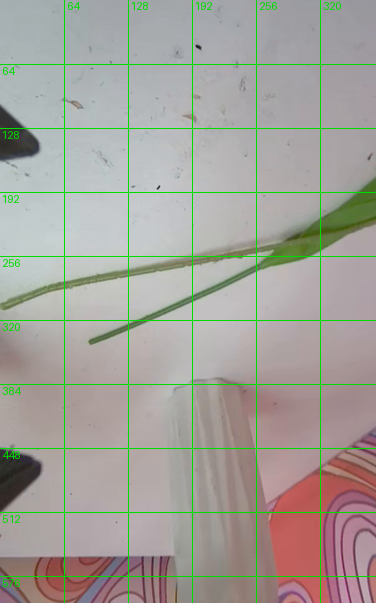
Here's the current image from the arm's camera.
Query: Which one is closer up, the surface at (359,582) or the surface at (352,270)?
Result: surface at (352,270)
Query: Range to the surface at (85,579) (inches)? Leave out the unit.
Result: 32.8
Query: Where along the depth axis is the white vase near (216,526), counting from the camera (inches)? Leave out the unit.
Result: 13.5
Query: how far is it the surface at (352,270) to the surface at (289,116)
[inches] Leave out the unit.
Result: 6.0
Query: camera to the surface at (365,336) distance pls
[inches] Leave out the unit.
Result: 16.6
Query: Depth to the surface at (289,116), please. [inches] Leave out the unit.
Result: 10.3
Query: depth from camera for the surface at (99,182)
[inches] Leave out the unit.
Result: 11.4
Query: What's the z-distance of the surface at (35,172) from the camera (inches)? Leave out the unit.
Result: 11.2
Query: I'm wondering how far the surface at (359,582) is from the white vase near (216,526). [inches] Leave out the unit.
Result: 14.8
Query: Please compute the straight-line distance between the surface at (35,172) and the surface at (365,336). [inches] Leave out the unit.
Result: 12.7
